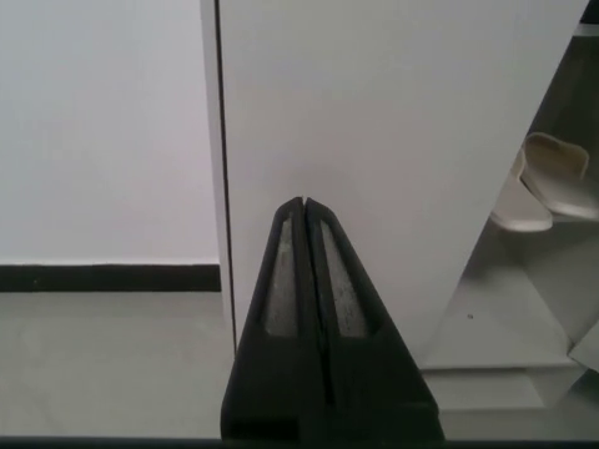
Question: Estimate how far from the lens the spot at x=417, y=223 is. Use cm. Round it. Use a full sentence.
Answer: Looking through the camera, the spot at x=417, y=223 is about 37 centimetres away.

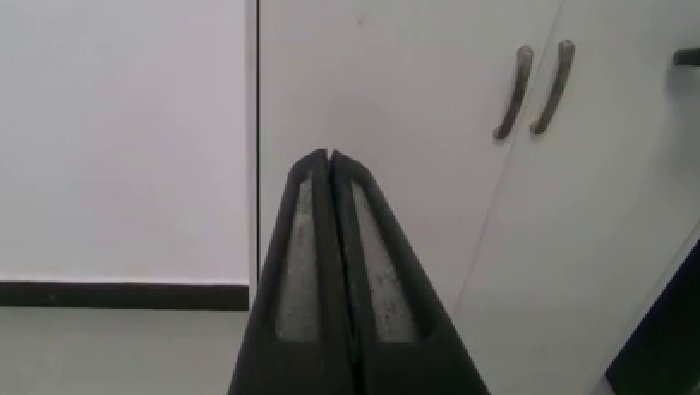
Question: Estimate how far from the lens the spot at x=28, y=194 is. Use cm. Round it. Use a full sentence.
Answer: Looking through the camera, the spot at x=28, y=194 is about 85 centimetres away.

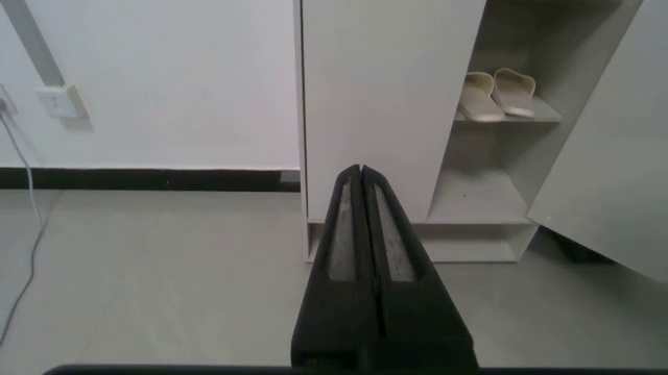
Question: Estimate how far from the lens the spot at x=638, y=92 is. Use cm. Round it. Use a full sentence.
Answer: Looking through the camera, the spot at x=638, y=92 is about 50 centimetres away.

